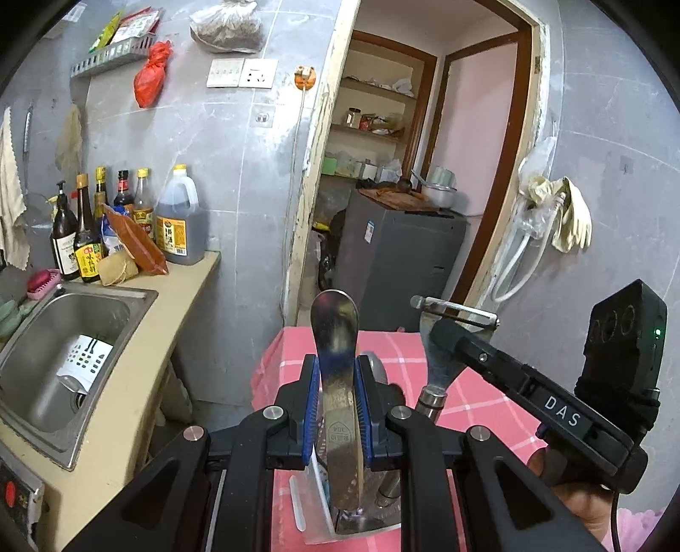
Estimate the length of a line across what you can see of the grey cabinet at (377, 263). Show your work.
Real size ≈ 66.7 cm
Opposite edges: (337, 255), (448, 279)
Size in pixels = √((448 − 337)² + (279 − 255)²) = 114 px
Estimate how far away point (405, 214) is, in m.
1.094
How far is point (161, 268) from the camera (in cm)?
52.9
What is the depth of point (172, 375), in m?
0.776
